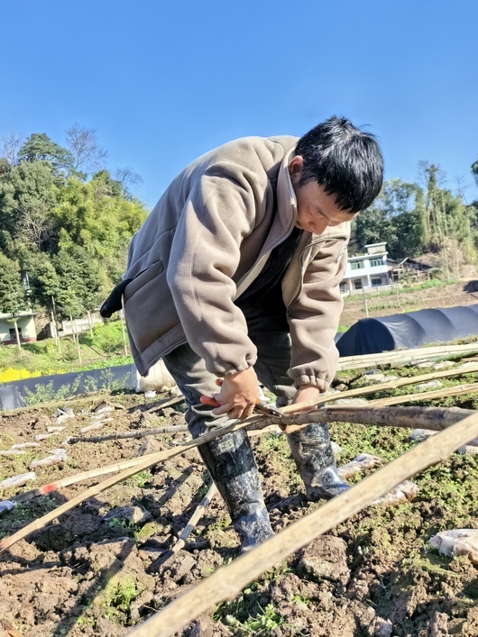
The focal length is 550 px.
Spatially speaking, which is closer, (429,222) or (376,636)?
(376,636)

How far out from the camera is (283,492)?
2631 mm

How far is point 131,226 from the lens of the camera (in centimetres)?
4043

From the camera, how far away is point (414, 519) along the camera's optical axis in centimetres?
200

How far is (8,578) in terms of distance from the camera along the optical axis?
211 cm

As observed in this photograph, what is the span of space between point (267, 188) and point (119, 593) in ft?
5.00

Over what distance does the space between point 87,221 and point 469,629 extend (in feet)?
129

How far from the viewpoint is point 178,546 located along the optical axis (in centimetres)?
220

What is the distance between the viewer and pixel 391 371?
18.9ft

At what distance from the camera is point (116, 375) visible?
1176cm

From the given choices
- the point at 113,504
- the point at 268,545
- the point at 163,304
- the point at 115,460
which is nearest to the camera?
the point at 268,545

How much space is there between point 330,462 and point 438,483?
0.46 m

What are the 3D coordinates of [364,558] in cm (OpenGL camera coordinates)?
(43, -82, -185)

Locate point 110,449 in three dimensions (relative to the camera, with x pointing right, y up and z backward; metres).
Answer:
(-0.98, -1.00, -4.23)

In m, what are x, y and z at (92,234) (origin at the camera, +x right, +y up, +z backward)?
(-10.12, 5.81, -38.42)

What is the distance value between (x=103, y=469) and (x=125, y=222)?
131ft

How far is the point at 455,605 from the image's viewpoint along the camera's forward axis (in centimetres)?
147

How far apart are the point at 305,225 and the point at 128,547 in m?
1.48

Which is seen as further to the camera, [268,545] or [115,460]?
[115,460]

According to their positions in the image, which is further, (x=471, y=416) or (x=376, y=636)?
(x=376, y=636)

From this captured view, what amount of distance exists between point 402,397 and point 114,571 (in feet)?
4.13

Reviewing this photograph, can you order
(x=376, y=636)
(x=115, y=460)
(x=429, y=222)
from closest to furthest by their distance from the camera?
(x=376, y=636)
(x=115, y=460)
(x=429, y=222)

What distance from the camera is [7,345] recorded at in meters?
31.0
